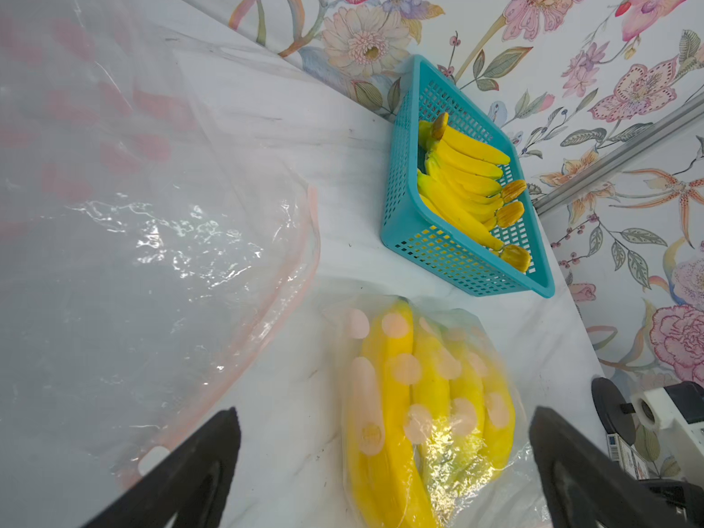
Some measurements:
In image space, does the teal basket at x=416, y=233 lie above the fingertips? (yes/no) yes
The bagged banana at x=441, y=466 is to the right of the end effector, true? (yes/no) yes
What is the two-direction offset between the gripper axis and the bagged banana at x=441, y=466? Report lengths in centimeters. right: 3.8, down: 13.0
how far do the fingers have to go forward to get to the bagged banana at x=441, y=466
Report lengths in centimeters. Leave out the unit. 6.4
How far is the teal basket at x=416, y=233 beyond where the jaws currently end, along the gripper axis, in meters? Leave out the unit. 0.262
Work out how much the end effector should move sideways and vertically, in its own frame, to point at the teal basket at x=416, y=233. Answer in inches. right: 1.4, down: 2.0
